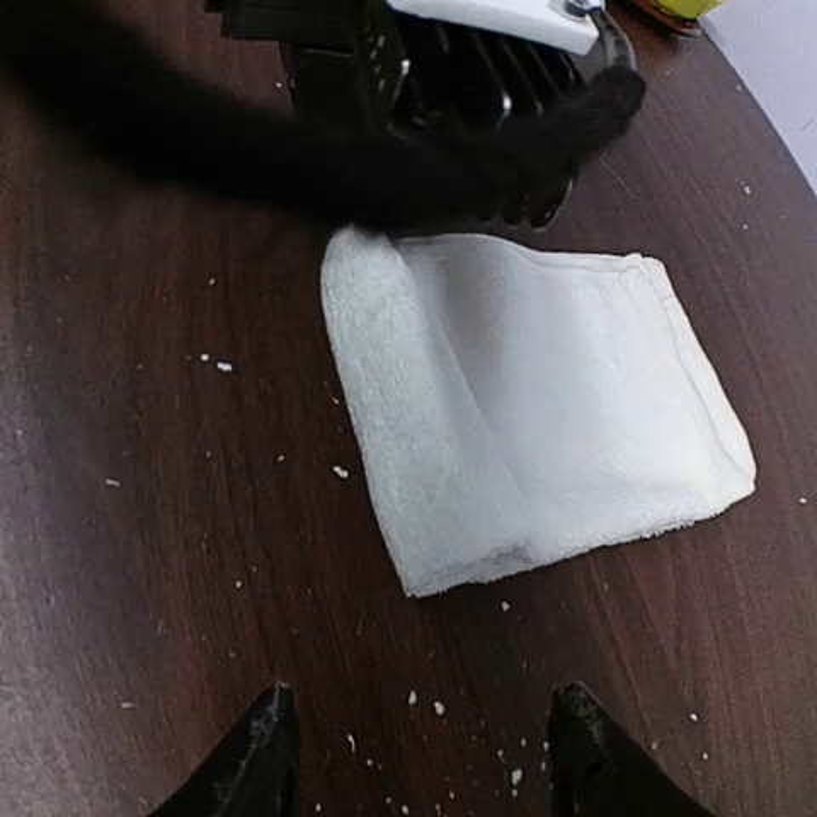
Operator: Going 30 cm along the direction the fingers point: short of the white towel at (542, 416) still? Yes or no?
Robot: No.
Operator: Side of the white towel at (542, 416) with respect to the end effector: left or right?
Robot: Right.
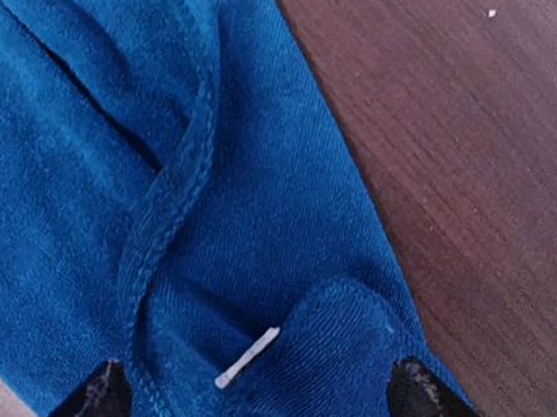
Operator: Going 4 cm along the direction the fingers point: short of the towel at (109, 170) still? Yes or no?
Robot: Yes.
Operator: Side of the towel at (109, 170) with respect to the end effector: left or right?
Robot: Left.
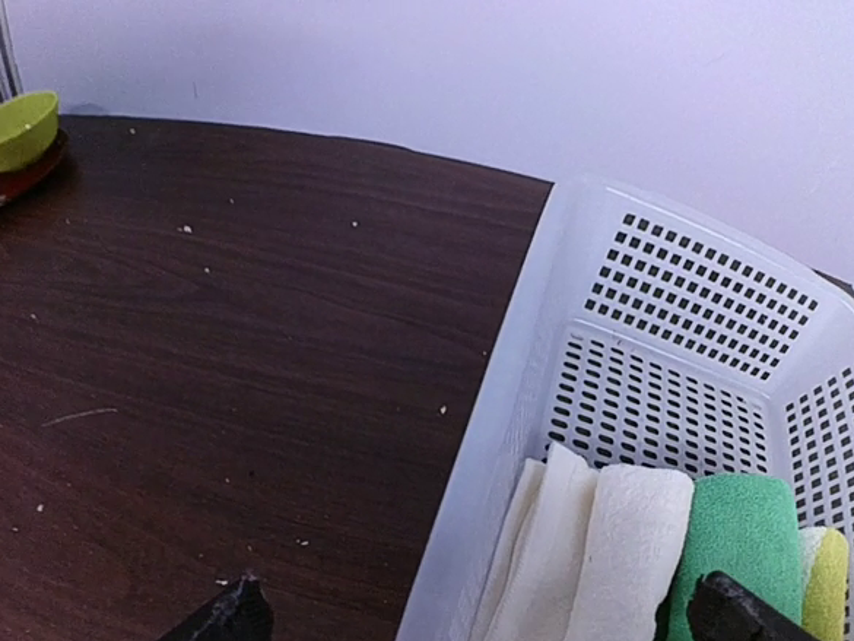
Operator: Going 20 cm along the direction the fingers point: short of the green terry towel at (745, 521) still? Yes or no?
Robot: No.
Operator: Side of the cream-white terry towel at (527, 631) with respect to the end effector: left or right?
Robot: Right.
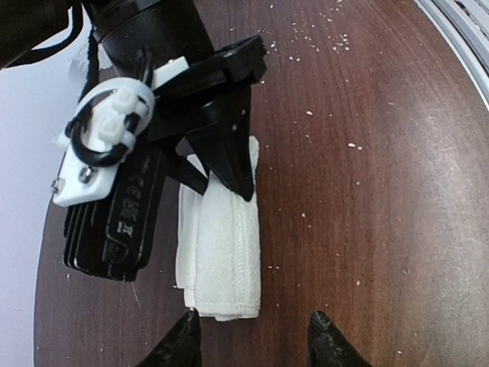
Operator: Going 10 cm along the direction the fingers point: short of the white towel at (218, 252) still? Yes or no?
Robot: No.
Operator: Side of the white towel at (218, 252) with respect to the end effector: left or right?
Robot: Left.
